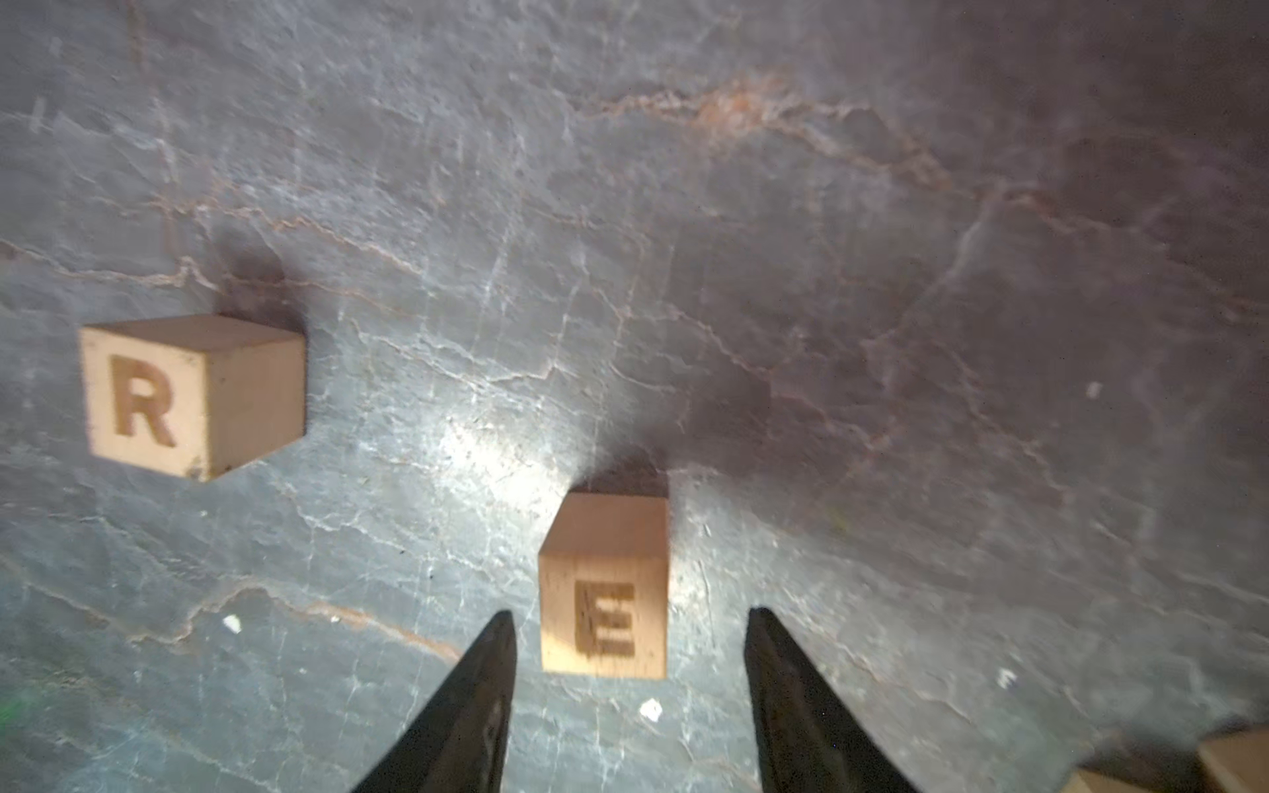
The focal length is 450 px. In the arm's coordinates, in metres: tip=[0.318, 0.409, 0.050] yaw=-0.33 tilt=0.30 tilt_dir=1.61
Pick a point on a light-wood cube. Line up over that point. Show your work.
Light-wood cube: at (192, 384)
Going straight down, the gripper lands at: (631, 629)
Offset right in the image ~ -0.104 m
Offset up in the image ~ 0.049 m
Image right, in the arm's axes = (cos(yaw), sin(yaw)) = (cos(-0.33), sin(-0.33)) = (0.946, -0.324)
Image up, in the arm's axes = (-sin(yaw), cos(yaw)) = (0.324, 0.946)
Move = offset right * image right + offset up * image up = -0.104 * (0.946, -0.324) + 0.049 * (0.324, 0.946) = (-0.083, 0.080) m
New position = tip + move = (0.318, 0.409) + (-0.083, 0.080) = (0.235, 0.489) m
Distance to move = sqrt((-0.083)**2 + 0.080**2) = 0.115 m
Lined up already (within 0.02 m)? 0.115 >= 0.02, so no
